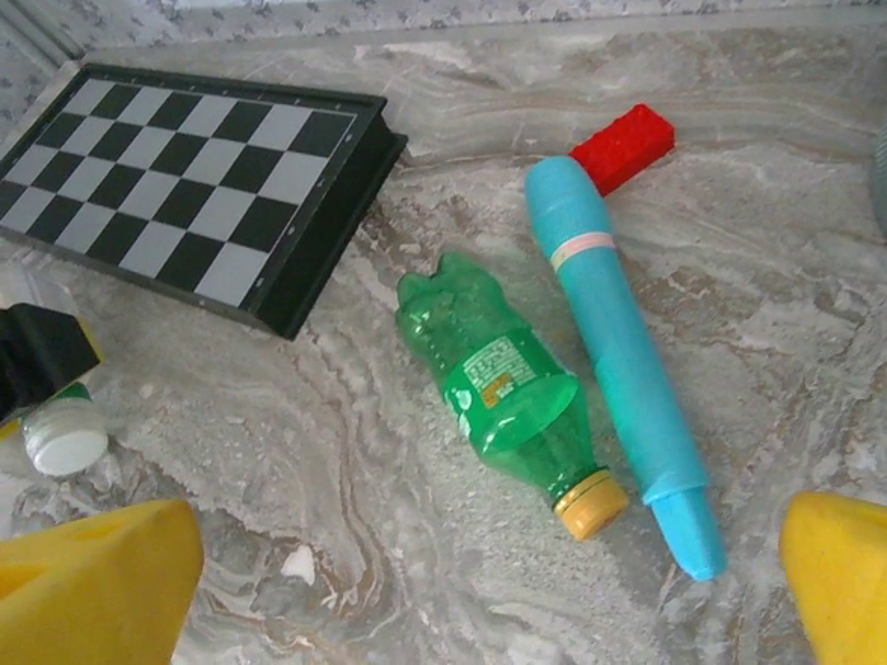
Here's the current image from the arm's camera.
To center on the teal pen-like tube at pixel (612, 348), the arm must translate right.
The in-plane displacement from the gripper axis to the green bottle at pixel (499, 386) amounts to 1cm right and 8cm down.
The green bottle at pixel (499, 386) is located 18cm from the end effector's fingertips.
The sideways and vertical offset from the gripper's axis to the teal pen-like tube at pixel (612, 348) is 6cm right and 7cm down.
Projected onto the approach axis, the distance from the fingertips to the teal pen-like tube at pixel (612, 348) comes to 19cm.
